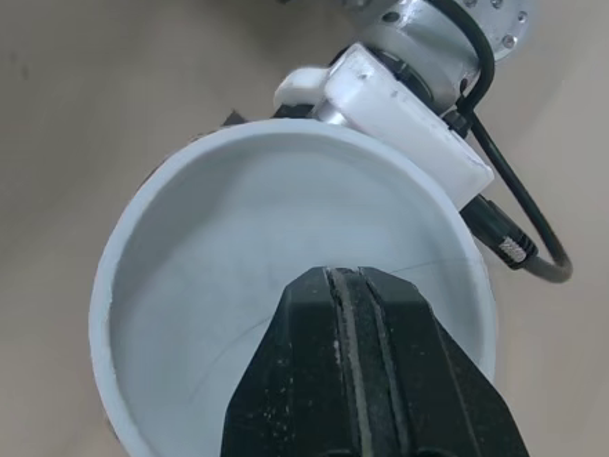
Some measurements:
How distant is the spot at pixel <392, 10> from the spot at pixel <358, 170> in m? 0.116 m.
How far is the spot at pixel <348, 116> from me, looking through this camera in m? 0.112 m.
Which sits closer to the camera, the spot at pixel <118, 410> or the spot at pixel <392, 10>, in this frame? The spot at pixel <118, 410>.
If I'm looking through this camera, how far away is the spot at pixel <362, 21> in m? 0.210 m.
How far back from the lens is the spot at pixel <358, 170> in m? 0.103 m.
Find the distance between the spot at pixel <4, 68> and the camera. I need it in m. 0.210 m.
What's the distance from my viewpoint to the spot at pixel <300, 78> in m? 0.175 m.
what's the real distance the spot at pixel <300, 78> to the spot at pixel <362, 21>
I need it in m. 0.052 m.
